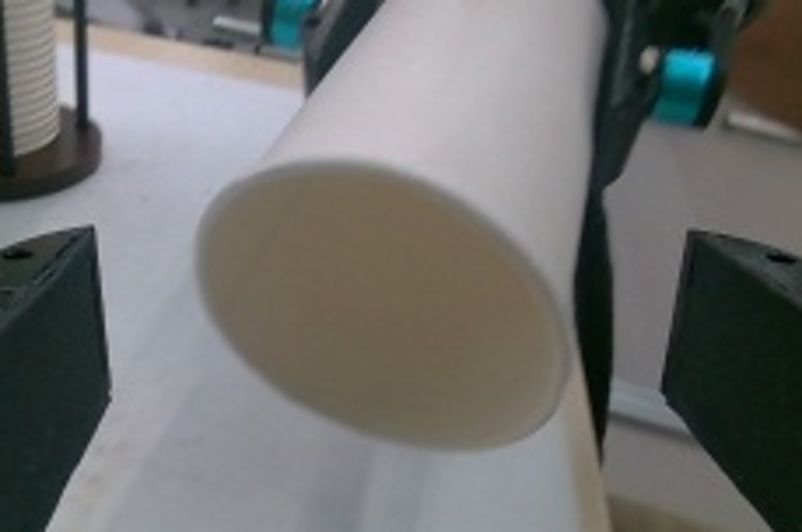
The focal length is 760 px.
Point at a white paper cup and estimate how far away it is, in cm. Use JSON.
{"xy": [386, 246], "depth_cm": 11.9}
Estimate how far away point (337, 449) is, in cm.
24.7
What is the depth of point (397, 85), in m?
0.128
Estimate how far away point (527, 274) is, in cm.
11.3
